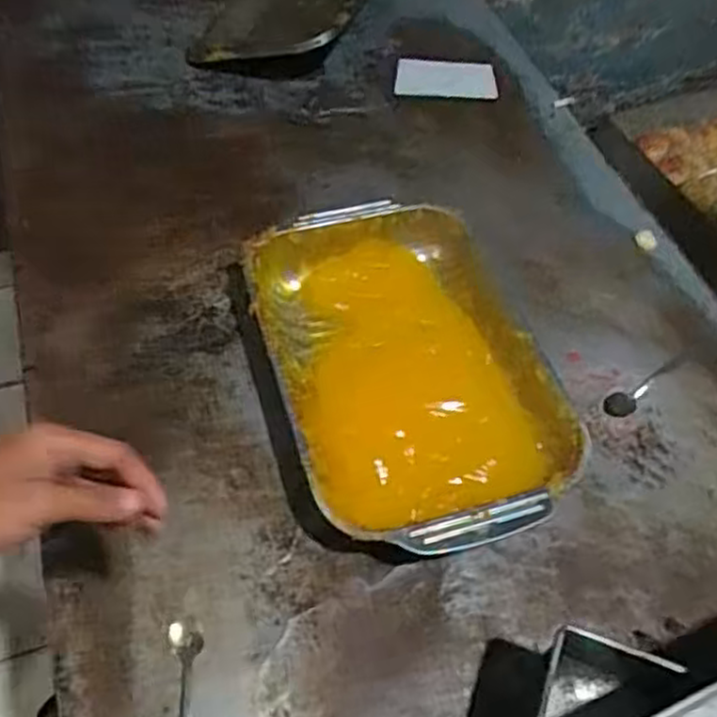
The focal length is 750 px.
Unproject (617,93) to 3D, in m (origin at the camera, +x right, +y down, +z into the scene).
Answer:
(0.675, -0.689, 1.943)

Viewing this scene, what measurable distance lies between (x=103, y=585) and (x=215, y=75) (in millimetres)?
763

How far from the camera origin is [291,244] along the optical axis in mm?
879

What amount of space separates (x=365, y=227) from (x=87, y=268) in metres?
0.346

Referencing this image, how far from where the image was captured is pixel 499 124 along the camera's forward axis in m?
1.055

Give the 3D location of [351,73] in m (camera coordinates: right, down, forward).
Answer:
(-0.010, -0.423, 1.109)

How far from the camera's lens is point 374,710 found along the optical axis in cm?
62.8

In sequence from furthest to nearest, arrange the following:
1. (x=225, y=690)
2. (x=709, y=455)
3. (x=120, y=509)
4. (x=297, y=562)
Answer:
(x=709, y=455) → (x=297, y=562) → (x=225, y=690) → (x=120, y=509)

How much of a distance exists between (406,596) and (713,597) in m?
0.288

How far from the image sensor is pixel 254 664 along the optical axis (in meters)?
0.643

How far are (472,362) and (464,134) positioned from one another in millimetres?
416

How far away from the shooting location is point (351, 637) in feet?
2.166

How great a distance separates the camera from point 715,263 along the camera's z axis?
5.690 feet

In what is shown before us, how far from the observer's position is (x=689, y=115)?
2.057 metres

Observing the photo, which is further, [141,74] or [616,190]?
[141,74]

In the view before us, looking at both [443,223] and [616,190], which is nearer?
[443,223]

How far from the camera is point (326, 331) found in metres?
0.845

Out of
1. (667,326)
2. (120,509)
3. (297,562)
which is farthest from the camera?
(667,326)

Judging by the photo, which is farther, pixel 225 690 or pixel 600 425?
pixel 600 425

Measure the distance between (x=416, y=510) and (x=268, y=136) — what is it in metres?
0.596

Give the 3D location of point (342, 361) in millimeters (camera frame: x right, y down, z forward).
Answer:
(-18, 4, 811)

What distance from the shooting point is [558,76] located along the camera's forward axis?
187.2 cm

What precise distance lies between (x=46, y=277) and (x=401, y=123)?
512 mm
